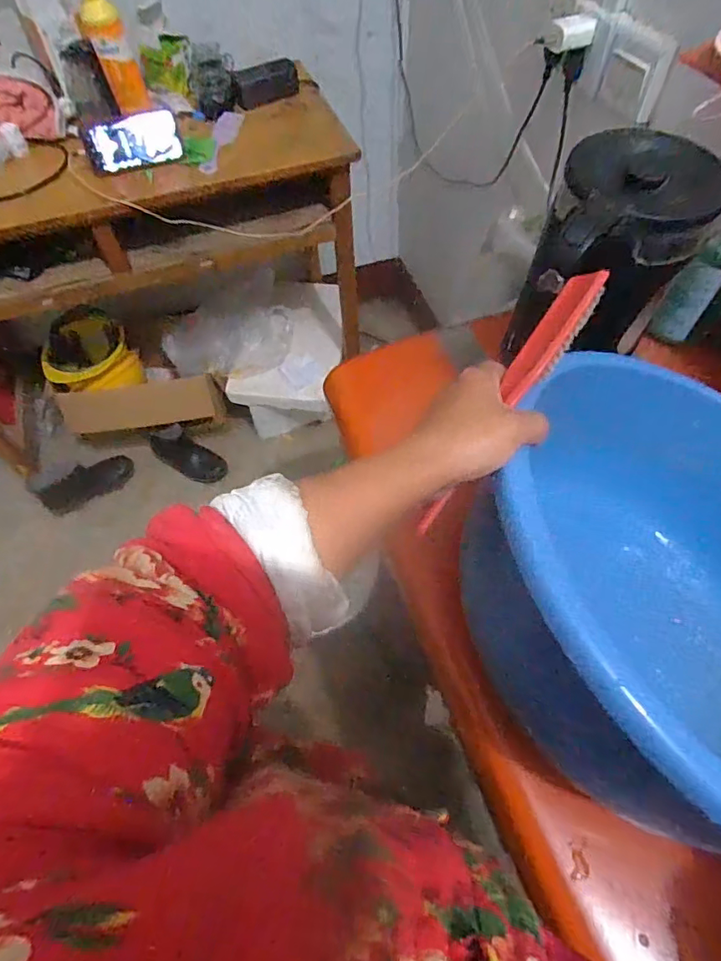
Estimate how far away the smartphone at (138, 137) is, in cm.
80.4
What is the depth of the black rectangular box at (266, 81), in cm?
88.9
